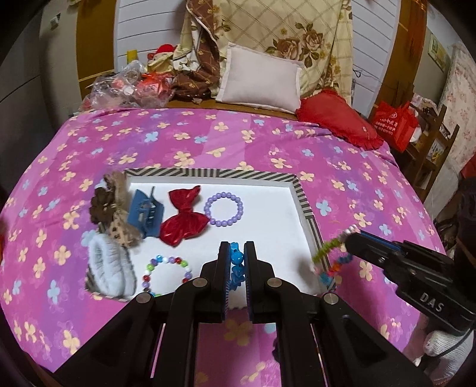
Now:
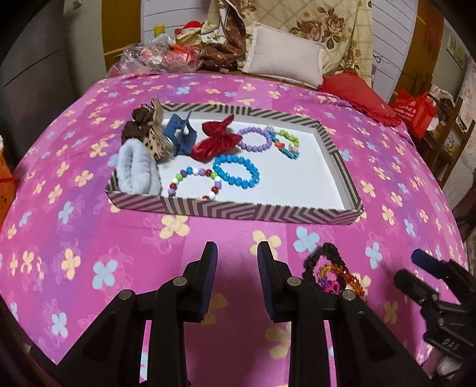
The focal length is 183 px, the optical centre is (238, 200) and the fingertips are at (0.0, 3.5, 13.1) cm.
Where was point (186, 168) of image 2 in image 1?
[156, 257]
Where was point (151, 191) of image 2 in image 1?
[126, 290]
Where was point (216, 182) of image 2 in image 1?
[186, 273]
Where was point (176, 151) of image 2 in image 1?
[144, 234]
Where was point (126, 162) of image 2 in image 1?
[97, 259]
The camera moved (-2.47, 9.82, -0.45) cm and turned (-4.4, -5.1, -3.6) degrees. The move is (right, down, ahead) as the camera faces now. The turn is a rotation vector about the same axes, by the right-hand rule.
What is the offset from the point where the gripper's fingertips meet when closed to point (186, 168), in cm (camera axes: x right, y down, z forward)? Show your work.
In image 1: (156, 257)
Lens distortion: too large to triangulate
Estimated depth ~ 24.7 cm
Right of the camera ~ -7.2 cm
Down from the camera ~ -4.4 cm
From the fingertips = (right, down, depth) - fingertips = (-7.2, -4.4, 24.7) - (0.0, 3.5, 13.1) = (-7.2, -7.9, 11.6) cm
Between the fingers? no
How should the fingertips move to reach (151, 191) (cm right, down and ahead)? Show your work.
In image 1: (126, 290)
Lens distortion: too large to triangulate
Estimated depth ~ 20.4 cm
Right of the camera ~ -10.4 cm
Down from the camera ~ -1.0 cm
From the fingertips = (right, down, depth) - fingertips = (-10.4, -1.0, 20.4) - (0.0, 3.5, 13.1) = (-10.4, -4.5, 7.3) cm
Between the fingers? no
